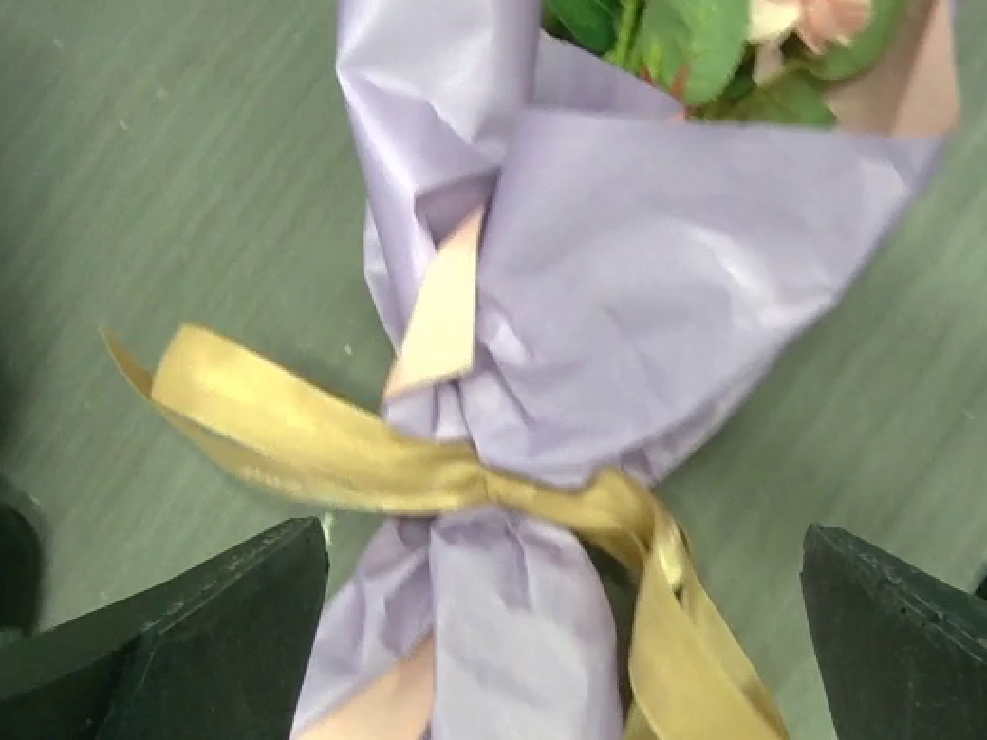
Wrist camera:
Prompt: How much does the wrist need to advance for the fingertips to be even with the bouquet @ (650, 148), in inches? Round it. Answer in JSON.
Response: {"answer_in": 3}

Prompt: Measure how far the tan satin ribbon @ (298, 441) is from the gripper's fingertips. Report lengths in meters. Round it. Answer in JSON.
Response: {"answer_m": 0.12}

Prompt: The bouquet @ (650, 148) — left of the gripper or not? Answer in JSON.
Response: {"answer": false}

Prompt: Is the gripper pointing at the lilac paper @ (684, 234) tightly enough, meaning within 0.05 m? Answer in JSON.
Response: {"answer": true}

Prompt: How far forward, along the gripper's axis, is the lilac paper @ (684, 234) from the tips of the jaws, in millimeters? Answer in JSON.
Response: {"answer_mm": 76}

